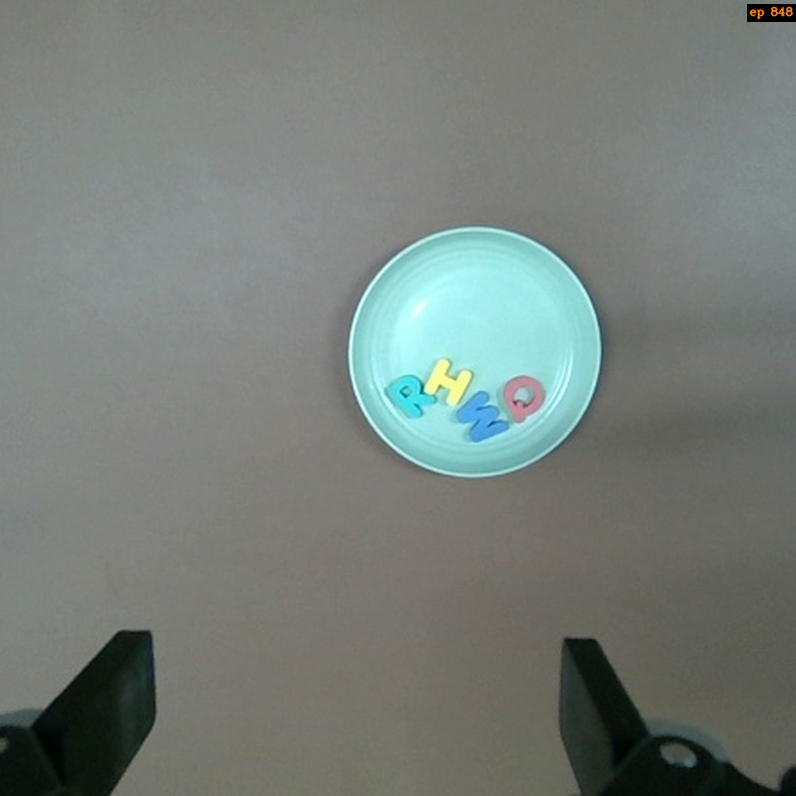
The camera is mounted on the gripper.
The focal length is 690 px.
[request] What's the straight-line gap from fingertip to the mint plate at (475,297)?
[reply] roughly 435 mm
